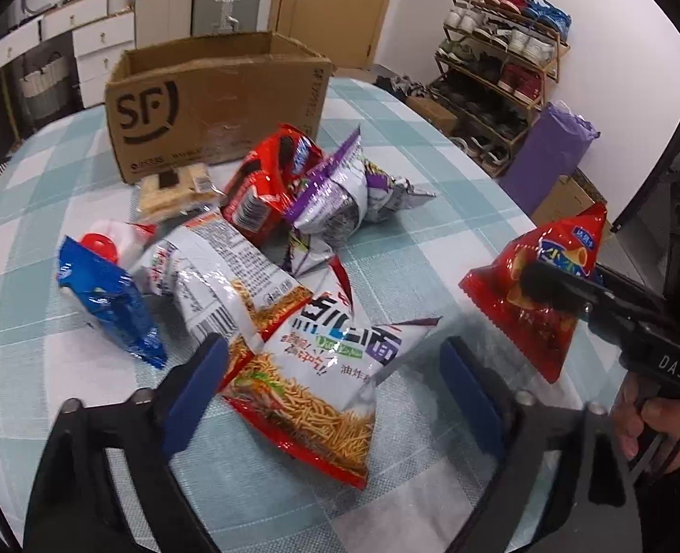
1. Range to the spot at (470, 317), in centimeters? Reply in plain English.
The spot at (470, 317) lies at roughly 25.4 centimeters from the camera.
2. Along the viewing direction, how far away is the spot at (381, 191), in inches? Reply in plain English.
The distance from the camera to the spot at (381, 191) is 8.7 inches.
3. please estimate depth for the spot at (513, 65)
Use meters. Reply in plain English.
The distance between the lens and the spot at (513, 65) is 1.131 meters.
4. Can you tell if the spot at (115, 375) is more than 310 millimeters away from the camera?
no
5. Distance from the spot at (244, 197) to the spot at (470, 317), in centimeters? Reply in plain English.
From the spot at (470, 317) to the spot at (244, 197) it is 22.7 centimeters.
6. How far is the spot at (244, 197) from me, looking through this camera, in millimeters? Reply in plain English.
Relative to the camera, the spot at (244, 197) sits at a depth of 205 millimeters.
